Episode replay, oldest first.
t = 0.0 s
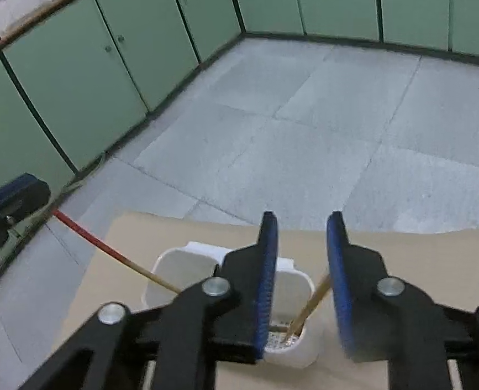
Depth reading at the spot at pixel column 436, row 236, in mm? approx. 369 mm
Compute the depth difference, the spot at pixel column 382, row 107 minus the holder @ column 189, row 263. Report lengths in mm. approx. 953 mm
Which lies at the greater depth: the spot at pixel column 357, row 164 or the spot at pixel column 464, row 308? the spot at pixel column 357, row 164
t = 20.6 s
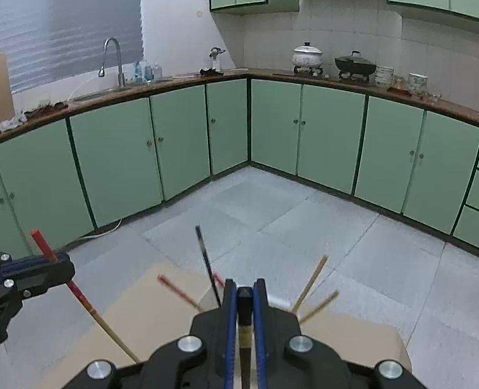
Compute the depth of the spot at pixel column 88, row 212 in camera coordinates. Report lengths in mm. approx. 1522 mm
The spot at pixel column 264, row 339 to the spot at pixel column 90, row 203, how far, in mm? approx. 1671 mm
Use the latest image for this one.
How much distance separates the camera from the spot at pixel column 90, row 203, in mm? approx. 1513 mm
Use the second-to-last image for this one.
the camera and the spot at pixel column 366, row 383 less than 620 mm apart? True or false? true
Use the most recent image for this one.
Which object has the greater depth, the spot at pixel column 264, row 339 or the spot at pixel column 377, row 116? the spot at pixel column 377, row 116
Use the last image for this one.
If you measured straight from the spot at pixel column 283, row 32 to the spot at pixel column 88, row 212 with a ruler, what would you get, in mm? approx. 2160 mm
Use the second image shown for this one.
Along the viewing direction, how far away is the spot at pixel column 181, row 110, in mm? approx. 1773 mm
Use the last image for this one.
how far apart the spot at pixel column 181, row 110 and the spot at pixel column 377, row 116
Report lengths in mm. approx. 1206 mm
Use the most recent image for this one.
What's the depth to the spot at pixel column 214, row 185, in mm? approx. 2177 mm
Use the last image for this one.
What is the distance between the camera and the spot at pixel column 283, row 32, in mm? approx. 2316 mm
